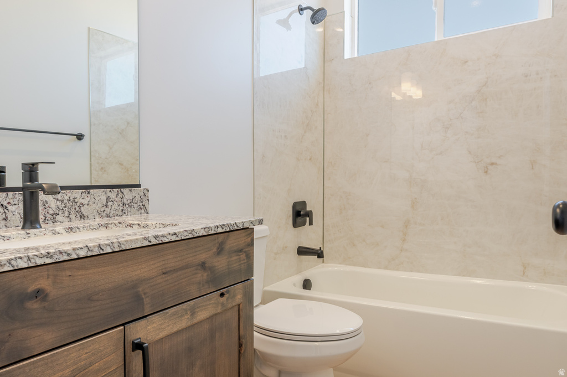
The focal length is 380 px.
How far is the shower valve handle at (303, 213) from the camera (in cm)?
245.1
